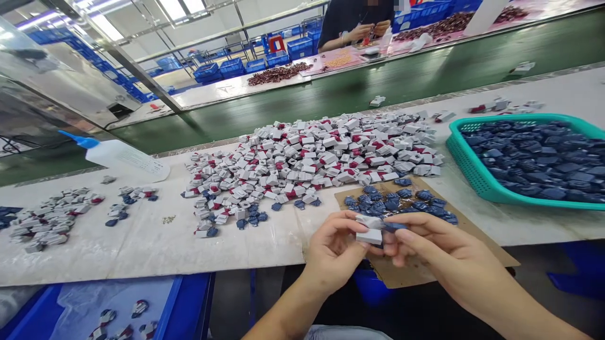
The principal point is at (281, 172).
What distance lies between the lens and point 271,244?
254 mm

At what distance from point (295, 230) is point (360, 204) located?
0.417 ft

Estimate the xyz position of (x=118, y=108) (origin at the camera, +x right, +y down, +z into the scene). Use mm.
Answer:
(-1170, -613, 1072)

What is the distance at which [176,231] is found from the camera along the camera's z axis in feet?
1.033

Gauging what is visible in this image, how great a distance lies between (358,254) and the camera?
158 mm

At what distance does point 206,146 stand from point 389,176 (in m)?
0.513

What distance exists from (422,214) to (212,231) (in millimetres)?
314

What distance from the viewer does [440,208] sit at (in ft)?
0.725

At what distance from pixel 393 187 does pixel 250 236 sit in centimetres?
28.7

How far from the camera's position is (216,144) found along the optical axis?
49.1 centimetres

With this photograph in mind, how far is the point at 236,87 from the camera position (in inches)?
33.28

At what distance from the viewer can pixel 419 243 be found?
0.447ft

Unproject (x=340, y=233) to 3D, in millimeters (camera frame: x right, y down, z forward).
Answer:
(81, 112, 205)

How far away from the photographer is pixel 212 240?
0.924 feet

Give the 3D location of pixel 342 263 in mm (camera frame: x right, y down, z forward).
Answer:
(64, 127, 157)

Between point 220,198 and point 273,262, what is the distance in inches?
7.31

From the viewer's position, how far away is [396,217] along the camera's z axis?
0.525ft
